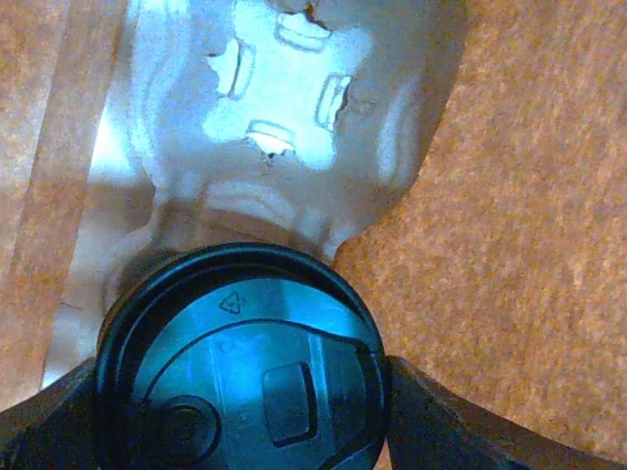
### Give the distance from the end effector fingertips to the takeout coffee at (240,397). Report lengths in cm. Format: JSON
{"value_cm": 2.2}

